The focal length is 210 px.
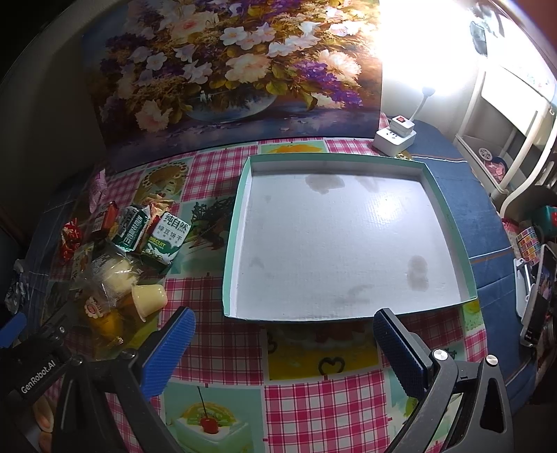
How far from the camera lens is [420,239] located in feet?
0.812

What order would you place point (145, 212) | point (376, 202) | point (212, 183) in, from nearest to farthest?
point (145, 212) → point (376, 202) → point (212, 183)

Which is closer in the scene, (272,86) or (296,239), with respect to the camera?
(296,239)

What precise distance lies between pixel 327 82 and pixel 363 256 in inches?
11.77

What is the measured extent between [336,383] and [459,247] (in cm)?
23.1

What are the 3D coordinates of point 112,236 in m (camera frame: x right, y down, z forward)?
(-0.227, -0.012, 0.222)

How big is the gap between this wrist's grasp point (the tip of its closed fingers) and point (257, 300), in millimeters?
104

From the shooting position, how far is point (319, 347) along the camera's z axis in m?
0.201

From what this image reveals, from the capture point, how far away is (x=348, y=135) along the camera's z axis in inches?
14.14

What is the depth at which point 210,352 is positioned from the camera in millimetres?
202

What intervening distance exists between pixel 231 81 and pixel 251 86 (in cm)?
3.7

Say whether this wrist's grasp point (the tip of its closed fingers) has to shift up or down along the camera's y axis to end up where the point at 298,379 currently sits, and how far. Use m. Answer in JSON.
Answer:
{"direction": "down", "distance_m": 0.099}

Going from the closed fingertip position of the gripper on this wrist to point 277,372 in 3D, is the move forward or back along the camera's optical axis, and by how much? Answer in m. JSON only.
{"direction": "forward", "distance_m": 0.061}

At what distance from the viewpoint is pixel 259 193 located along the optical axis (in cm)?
30.0

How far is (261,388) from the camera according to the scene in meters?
0.182

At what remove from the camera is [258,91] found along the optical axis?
29.9 cm

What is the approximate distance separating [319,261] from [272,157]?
6.72 inches

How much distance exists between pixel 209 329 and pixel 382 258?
21.7 cm

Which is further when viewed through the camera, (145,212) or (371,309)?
(145,212)

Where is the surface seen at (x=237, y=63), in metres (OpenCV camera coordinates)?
(-0.074, -0.305, 0.258)

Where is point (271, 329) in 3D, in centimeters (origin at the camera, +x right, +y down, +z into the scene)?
(-1.1, 8.9, 21.3)

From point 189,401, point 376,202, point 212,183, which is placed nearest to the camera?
point 189,401

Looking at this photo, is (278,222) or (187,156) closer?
(278,222)

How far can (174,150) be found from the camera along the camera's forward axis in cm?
36.7

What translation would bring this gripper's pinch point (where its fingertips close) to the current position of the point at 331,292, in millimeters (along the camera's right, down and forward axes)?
(53, 16, 96)

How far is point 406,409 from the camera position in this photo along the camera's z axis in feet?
0.499

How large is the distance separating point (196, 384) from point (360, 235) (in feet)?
0.861
